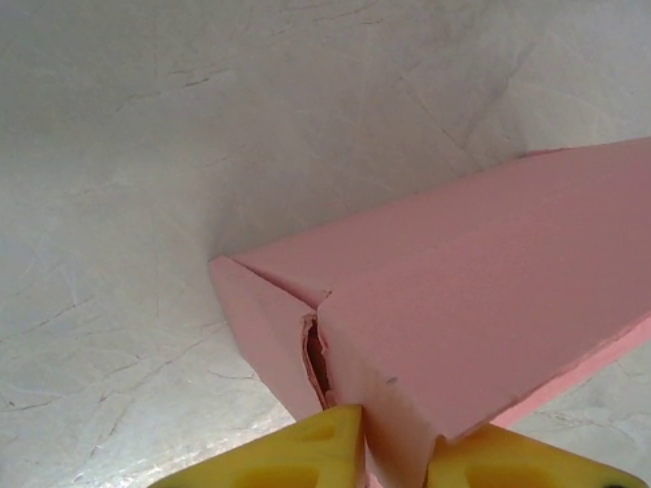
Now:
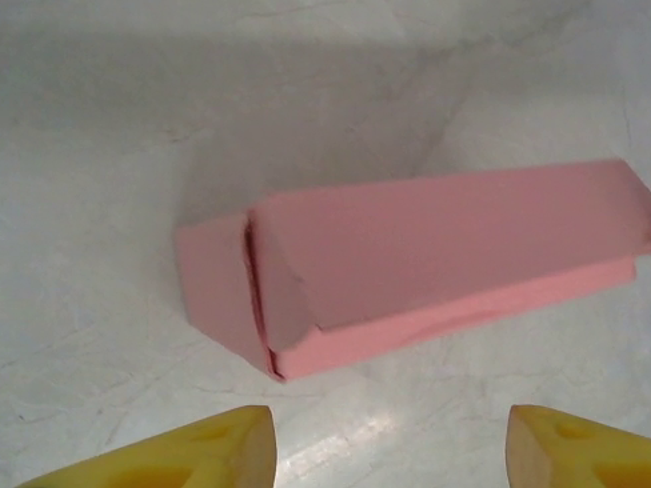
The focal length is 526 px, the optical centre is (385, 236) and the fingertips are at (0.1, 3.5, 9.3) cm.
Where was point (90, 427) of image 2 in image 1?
[91, 415]
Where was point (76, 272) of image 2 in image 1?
[73, 237]
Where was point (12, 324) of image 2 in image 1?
out of view
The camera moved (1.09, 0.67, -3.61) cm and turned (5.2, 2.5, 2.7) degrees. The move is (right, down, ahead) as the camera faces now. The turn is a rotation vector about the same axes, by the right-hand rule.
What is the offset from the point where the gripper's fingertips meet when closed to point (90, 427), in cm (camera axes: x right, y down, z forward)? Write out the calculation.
Same point in image 1: (91, 415)
Lens distortion: small
With the camera's turn undone = (91, 415) rotated by (-5.2, -2.5, -2.7) degrees = (59, 491)
Shift in y = 491 − 427 = 64 px
Pixels from centre = 491 − 236 = 255 px
Depth = (focal length × move down − pixels from centre × move ahead) / shift = (526 × 0.67 − 255 × (-3.61)) / 64 = (352.42 − (-920.55)) / 64 = 1272.97 / 64 = 19.9 cm
Right of the camera ≈ -11.4 cm
Down from the camera ≈ 7.3 cm
Offset = (right, down, depth) − fingertips = (-11.4, 7.3, 19.9) − (0.1, 3.5, 9.3) = (-11.5, 3.8, 10.6) cm
Is that point where the fingertips would close? no
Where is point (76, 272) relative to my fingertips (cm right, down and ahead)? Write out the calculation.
Same point in image 1: (73, 237)
Lens distortion: small
With the camera's turn undone = (73, 237) rotated by (-5.2, -2.5, -2.7) degrees = (41, 301)
Shift in x = 41 − 76 = -35 px
Pixels from centre = 41 − 385 = -344 px
Depth = (focal length × move right − pixels from centre × move ahead) / shift = (526 × 1.09 − (-344) × (-3.61)) / (-35) = (573.34 − 1241.84) / (-35) = -668.5 / (-35) = 19.1 cm
Right of the camera ≈ -11.4 cm
Down from the camera ≈ 1.3 cm
Offset = (right, down, depth) − fingertips = (-11.4, 1.3, 19.1) − (0.1, 3.5, 9.3) = (-11.5, -2.2, 9.8) cm
Is that point where the fingertips would close? no
